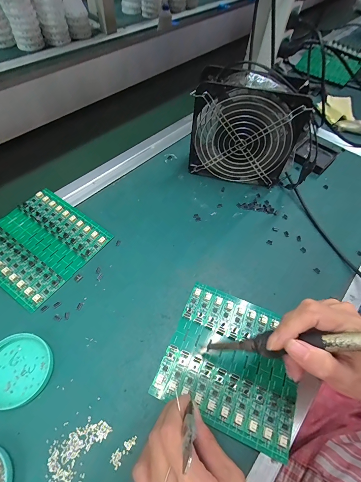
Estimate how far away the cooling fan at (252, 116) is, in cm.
38.7
